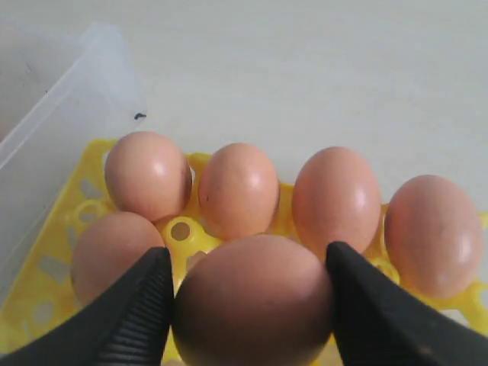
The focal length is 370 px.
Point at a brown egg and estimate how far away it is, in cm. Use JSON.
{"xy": [253, 304], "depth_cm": 8.9}
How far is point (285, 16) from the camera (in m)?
0.337
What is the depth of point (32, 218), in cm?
22.1
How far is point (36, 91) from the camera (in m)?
0.285
